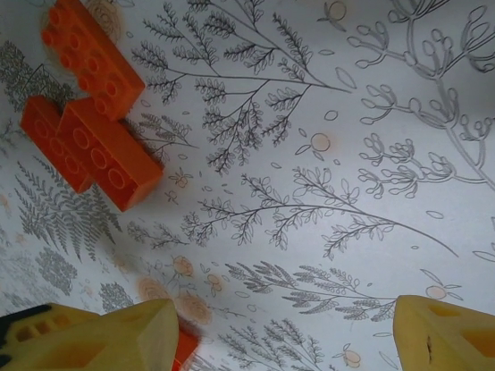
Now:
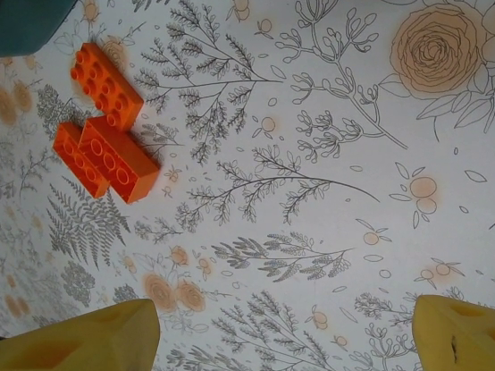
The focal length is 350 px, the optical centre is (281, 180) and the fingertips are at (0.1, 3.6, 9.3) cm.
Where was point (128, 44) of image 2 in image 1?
[124, 4]
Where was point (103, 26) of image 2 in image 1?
out of view
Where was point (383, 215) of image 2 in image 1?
[459, 272]
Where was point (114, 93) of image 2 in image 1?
[105, 72]
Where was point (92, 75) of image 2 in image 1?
[73, 44]
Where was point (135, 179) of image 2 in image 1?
[134, 186]
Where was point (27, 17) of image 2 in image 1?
out of view
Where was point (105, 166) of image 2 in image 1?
[93, 163]
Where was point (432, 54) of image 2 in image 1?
out of view
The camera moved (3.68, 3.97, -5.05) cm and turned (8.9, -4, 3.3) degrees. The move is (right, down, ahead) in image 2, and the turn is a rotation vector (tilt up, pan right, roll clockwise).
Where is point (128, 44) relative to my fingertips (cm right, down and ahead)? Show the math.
Match in image 1: (124, 4)
Lens distortion: small
Corrected for the turn = (124, 4) rotated by (-8.9, 4, -3.3) degrees = (153, 79)
Parallax in y = 79 - 44 = 35 px
Pixels from centre = 79 - 180 = -101 px
Depth = (focal length × move down - pixels from centre × move ahead) / parallax = (350 × 3.97 - (-101) × (-5.05)) / 35 = (1389.5 - 510.05) / 35 = 879.45 / 35 = 25.1 cm
Right of the camera ≈ -11.1 cm
Down from the camera ≈ -9.9 cm
From the fingertips = (right, down, depth) - fingertips = (-11.1, -9.9, 25.1) - (0.1, 3.6, 9.3) = (-11.2, -13.5, 15.8) cm
Would closing now pinch that exact spot? no
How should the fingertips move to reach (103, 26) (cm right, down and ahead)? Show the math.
Match in image 1: out of view, so can't triangulate
Depth by eye ≈ 25.3 cm
Right of the camera ≈ -13.1 cm
Down from the camera ≈ -11.3 cm
From the fingertips = (right, down, depth) - fingertips = (-13.1, -11.3, 25.3) - (0.1, 3.6, 9.3) = (-13.2, -14.9, 16.0) cm
Would closing now pinch that exact spot? no
